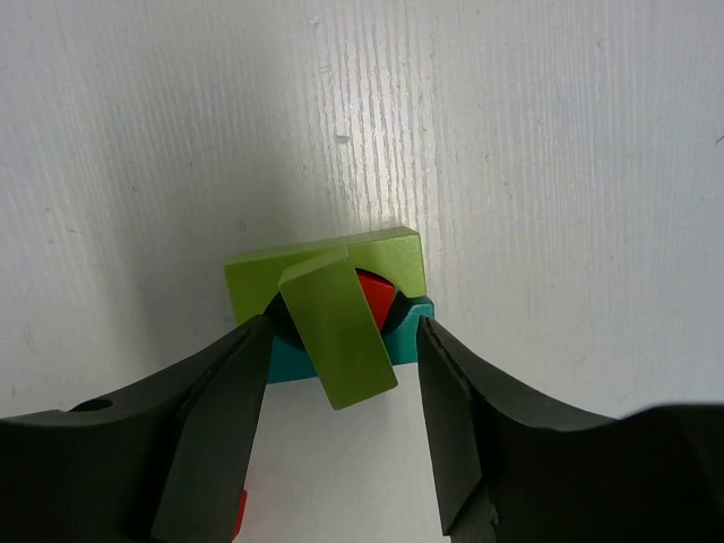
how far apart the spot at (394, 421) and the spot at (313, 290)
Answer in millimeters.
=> About 98 mm
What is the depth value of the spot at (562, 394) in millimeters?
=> About 221 mm
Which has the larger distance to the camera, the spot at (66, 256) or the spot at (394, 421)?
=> The spot at (394, 421)
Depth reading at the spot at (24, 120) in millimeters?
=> About 167 mm
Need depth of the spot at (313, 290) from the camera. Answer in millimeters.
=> About 146 mm
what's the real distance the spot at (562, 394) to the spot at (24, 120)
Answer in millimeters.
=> About 264 mm
